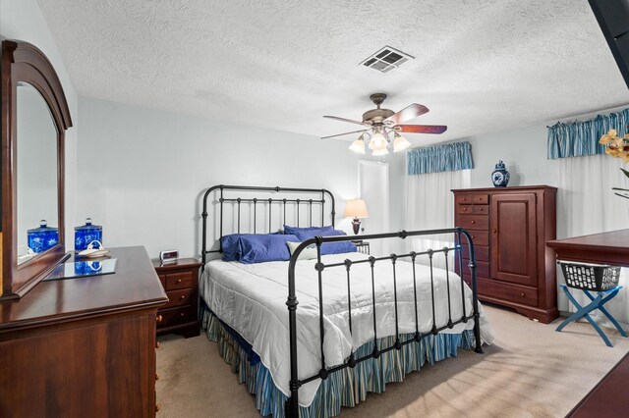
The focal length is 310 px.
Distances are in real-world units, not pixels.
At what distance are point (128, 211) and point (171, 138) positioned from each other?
93 centimetres

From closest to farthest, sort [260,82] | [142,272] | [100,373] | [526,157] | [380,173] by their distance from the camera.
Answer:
[100,373] → [142,272] → [260,82] → [526,157] → [380,173]

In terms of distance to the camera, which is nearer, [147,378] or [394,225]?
[147,378]

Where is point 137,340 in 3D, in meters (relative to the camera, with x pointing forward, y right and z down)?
(1.05, -0.60, 0.45)

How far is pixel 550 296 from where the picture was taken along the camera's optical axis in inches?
139

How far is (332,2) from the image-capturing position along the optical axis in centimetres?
166

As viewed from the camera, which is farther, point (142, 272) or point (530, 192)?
point (530, 192)

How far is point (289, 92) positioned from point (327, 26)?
1.10m

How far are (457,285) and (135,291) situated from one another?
2.42 m

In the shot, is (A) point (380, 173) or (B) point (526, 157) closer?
(B) point (526, 157)

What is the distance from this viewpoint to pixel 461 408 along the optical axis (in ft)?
6.41

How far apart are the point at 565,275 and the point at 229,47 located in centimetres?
375

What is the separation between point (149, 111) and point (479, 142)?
4404 millimetres

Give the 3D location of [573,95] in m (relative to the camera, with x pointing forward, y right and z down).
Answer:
(2.98, 2.51, -1.10)

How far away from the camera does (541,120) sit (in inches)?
149

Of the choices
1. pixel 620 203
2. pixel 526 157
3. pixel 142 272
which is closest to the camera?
pixel 142 272

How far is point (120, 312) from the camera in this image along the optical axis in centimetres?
101

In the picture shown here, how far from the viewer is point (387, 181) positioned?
17.6 feet

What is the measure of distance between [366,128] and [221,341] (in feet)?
9.50

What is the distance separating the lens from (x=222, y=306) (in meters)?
2.64

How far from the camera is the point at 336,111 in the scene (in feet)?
11.3

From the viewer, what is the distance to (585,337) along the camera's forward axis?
303 cm

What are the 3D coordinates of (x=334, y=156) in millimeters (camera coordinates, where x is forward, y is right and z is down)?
(4797, 314, -819)
